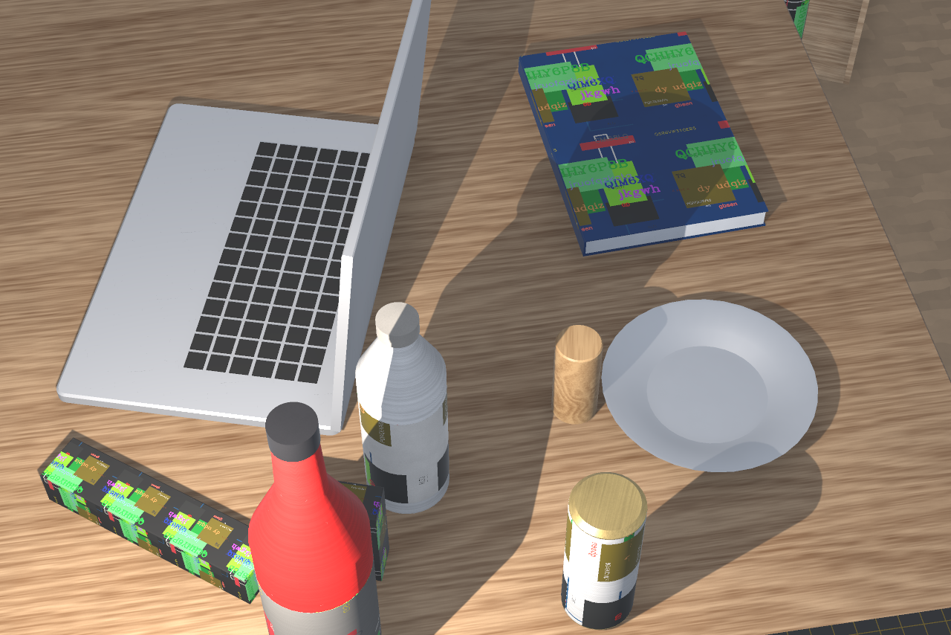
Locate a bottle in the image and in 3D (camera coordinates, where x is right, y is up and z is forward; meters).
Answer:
(403, 413), at (-0.050, -0.067, 1.091)

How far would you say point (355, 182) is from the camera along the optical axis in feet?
4.59

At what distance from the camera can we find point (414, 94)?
1342 mm

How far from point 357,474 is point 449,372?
0.12 meters

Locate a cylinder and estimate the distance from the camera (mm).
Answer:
(576, 374), 1194 mm

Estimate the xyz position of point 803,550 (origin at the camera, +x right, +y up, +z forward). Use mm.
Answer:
(247, -175, 1172)

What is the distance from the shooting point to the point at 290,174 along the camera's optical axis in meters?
1.41

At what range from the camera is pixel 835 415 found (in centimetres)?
125.1

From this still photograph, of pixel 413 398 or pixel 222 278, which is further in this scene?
pixel 222 278

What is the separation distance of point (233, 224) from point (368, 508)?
37.4 centimetres

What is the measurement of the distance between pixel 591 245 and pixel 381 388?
335 millimetres

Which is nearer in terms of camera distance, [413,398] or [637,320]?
[413,398]

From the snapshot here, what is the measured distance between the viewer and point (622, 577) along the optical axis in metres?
1.07

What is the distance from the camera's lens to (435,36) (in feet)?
5.07

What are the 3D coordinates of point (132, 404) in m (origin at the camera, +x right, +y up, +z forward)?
(-0.275, -0.069, 1.247)

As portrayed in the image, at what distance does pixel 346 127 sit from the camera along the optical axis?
1445 mm

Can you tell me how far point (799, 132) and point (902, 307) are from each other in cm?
22.0

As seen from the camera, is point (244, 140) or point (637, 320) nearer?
point (637, 320)

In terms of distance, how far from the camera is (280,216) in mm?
1373
